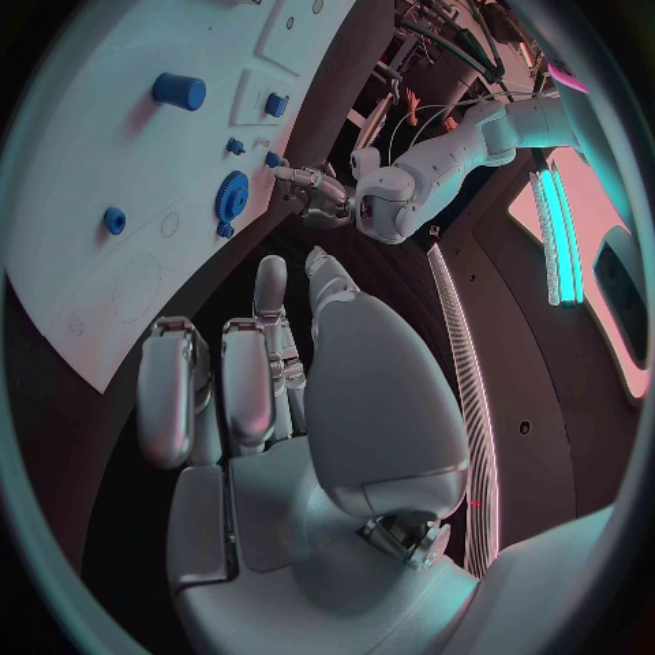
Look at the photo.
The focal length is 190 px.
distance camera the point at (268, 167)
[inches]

Approx. 10.1 in.

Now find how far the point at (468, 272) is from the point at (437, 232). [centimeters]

Approx. 108.6 cm.

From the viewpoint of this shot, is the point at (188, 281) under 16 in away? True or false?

True.

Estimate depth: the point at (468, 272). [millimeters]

Approx. 1642 mm.

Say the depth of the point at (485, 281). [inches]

Approx. 54.5 in.

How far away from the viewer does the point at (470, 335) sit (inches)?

Approx. 51.8 in.

